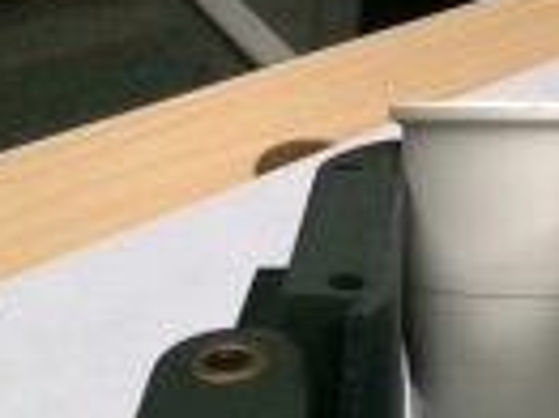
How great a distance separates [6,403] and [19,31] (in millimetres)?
1470

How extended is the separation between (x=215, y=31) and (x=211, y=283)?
139.7cm

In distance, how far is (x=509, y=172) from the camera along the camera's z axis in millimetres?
92

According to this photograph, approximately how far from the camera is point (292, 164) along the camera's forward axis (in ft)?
1.30

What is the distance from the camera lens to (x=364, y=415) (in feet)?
0.25

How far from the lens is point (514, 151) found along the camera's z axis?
9.2cm

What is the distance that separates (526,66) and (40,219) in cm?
26.4

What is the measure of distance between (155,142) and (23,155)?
0.187 ft

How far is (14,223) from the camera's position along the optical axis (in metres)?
0.40

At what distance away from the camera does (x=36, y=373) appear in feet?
1.05

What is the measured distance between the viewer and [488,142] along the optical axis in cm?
9.3

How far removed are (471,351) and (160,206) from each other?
0.32 metres

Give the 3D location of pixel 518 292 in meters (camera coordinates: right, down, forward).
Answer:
(0.025, 0.009, 0.094)

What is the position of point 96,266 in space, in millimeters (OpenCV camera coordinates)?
(-65, 21, 355)

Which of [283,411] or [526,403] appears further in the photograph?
[526,403]

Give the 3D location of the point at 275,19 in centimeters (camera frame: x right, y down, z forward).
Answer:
(-0.1, -34.9, 172.8)

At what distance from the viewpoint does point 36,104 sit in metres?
1.53

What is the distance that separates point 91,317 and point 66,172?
11.1 cm

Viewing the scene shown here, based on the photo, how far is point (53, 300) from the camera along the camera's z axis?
34.2cm
